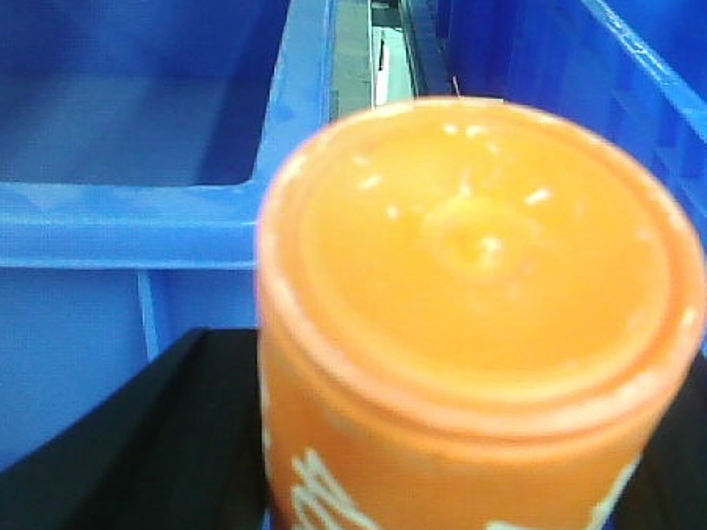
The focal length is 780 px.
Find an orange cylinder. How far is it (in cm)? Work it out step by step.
Position in the image: (480, 267)
Edge pixels: (259, 330), (704, 330)
Apparent size = 704 - 259 = 445 px
Physical size ≈ 4.4 cm
Depth = focal length × physical size / apparent size = 780 × 4.4 / 445 = 7.7 cm
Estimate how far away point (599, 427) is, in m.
0.07
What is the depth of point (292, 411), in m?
0.08
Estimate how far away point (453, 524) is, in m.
0.07
